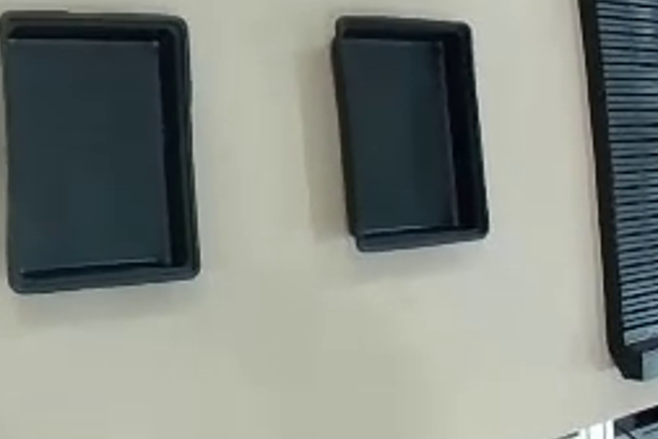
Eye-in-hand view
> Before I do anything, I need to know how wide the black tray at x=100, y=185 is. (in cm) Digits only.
13.0
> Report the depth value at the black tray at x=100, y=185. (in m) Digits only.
0.655
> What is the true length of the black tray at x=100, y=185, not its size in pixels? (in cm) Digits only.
19.2
